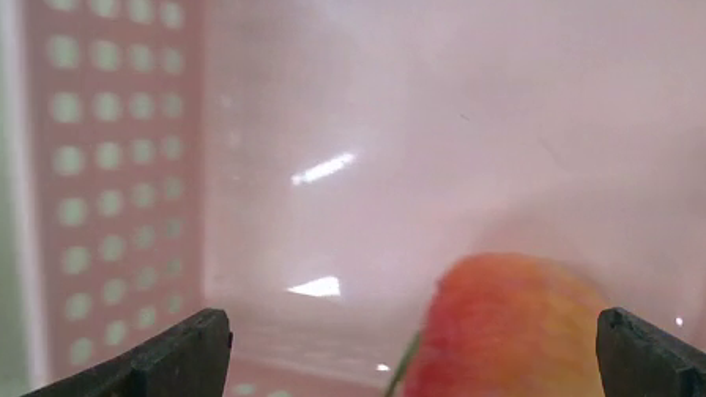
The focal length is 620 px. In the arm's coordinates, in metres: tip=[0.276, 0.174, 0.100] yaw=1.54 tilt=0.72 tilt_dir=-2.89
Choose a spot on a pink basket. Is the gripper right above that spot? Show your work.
Pink basket: at (297, 92)
Going straight down, the gripper lands at: (445, 281)
Error right in the image ≈ -0.062 m
Error up in the image ≈ 0.058 m
Image right, in the arm's axes = (cos(yaw), sin(yaw)) = (cos(1.54), sin(1.54)) = (0.031, 1.000)
Image up, in the arm's axes = (-sin(yaw), cos(yaw)) = (-1.000, 0.031)
Move = error right * image right + error up * image up = -0.062 * (0.031, 1.000) + 0.058 * (-1.000, 0.031) = (-0.060, -0.060) m
Target = tip + move = (0.276, 0.174) + (-0.060, -0.060) = (0.216, 0.114) m
Distance to move = sqrt((-0.060)^2 + (-0.060)^2) = 0.085 m
Lined up (within 0.02 m)? 0.085 >= 0.02, so no
